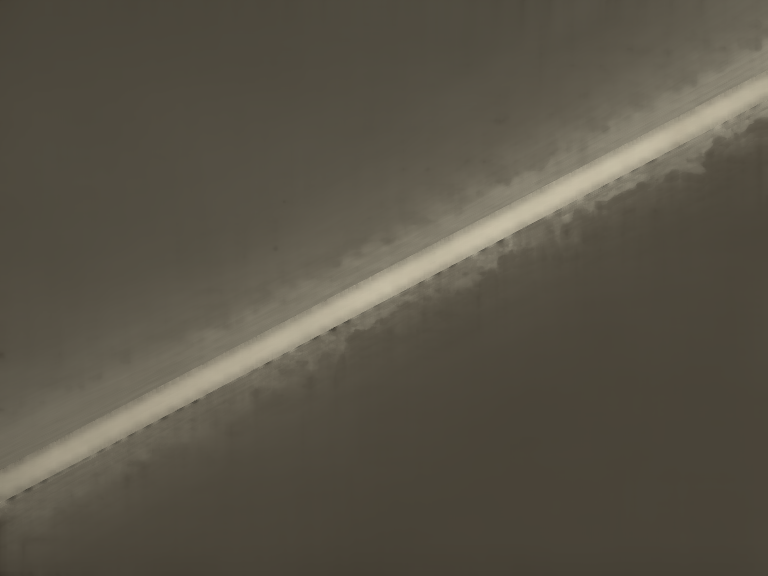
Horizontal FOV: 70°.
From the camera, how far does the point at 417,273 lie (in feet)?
7.716

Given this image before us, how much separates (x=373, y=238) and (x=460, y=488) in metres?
0.776

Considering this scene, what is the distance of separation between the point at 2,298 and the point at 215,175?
0.122 metres

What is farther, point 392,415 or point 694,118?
point 694,118

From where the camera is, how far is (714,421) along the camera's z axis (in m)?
0.077

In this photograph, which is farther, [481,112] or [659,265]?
[481,112]

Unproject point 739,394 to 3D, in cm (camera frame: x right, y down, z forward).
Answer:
(5.3, 1.6, 8.0)

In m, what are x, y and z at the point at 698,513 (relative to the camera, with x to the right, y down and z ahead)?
(0.035, 0.025, 0.060)

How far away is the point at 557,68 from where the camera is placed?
15.04 inches

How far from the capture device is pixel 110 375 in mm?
852

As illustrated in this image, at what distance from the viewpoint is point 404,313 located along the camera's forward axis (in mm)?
704

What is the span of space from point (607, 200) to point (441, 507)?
2.883 feet

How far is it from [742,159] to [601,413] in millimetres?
411

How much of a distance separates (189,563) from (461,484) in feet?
0.264

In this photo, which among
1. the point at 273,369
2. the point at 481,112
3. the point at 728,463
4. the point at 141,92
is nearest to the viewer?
the point at 728,463

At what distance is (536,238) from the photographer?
0.854 meters

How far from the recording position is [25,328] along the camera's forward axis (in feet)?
1.096

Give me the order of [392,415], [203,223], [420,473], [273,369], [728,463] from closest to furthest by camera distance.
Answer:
[728,463] < [420,473] < [392,415] < [203,223] < [273,369]

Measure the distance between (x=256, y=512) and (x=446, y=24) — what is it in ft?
0.618

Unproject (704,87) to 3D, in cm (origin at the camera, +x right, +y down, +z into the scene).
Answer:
(83.2, -52.1, 141.0)

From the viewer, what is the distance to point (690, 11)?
16.64 inches

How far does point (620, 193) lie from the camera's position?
2.905ft

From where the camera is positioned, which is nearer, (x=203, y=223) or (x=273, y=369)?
(x=203, y=223)
